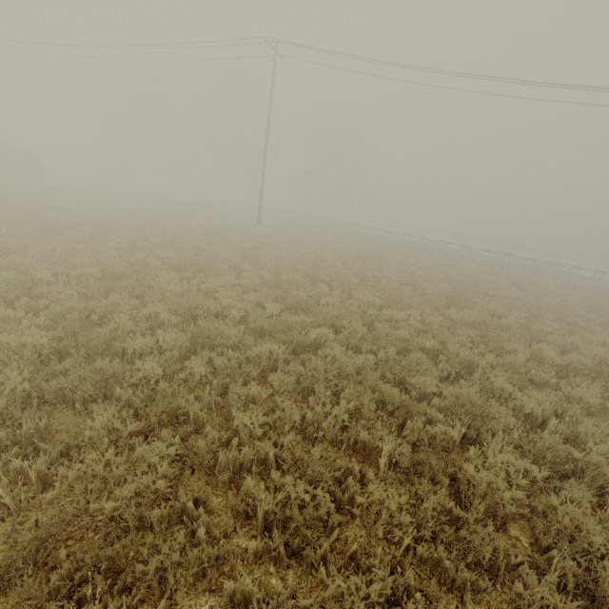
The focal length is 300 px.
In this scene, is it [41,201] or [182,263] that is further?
[41,201]

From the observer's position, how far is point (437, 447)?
468 centimetres

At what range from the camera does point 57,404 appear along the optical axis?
4.29 meters

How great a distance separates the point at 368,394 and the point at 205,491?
2.59 meters

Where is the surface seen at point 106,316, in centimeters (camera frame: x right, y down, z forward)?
(-423, 25, 649)

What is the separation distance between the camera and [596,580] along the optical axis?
3010mm

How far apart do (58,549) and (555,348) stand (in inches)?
446

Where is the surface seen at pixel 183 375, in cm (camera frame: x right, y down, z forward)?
(-177, 103, 445)

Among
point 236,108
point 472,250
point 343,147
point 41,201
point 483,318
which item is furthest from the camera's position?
point 343,147

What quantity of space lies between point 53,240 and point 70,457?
10.5 metres

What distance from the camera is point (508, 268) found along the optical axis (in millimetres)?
24766

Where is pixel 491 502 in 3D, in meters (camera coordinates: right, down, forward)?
(2.19, 2.32, 3.56)

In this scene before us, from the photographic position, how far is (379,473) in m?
4.09

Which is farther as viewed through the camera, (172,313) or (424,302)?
(424,302)

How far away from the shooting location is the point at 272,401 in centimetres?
512

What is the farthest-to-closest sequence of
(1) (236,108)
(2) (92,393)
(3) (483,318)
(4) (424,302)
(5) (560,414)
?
(1) (236,108), (4) (424,302), (3) (483,318), (5) (560,414), (2) (92,393)

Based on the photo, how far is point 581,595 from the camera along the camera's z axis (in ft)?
9.02

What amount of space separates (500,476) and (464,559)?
1.18 m

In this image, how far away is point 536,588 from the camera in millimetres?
2479

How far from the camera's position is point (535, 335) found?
923 cm

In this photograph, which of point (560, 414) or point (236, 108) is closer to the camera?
point (560, 414)
